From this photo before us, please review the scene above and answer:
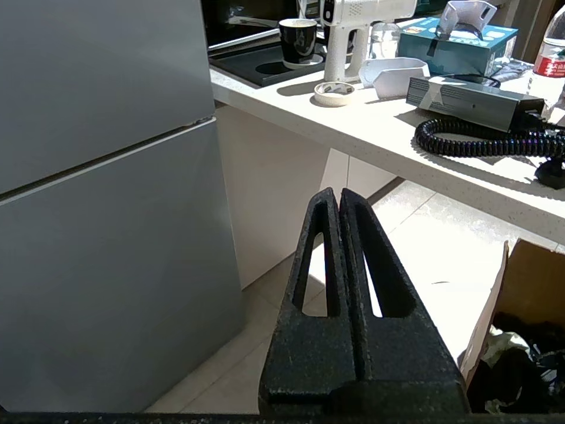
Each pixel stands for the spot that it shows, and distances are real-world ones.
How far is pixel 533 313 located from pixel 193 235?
923mm

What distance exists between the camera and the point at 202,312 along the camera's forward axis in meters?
1.005

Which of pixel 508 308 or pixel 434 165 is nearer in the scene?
pixel 434 165

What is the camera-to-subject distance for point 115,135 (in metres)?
0.658

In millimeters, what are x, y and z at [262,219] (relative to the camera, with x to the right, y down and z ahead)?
(-59, 23, 1135)

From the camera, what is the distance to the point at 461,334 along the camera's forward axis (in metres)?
1.130

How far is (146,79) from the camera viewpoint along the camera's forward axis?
0.653m

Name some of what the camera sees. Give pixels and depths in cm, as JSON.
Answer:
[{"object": "fridge", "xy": [74, 265], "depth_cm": 70.1}]

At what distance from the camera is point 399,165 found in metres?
0.547

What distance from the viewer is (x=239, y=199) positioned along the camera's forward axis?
103.5 cm

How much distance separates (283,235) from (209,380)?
0.482 metres

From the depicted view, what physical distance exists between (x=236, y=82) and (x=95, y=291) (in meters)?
0.503

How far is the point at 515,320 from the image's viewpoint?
1.029 m

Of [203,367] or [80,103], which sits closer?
[80,103]

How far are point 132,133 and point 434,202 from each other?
51.39 inches

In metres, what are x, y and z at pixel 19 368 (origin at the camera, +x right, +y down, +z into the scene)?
(-0.478, 0.285, 0.711)

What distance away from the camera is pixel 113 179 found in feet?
2.250

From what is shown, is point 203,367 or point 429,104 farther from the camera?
point 203,367
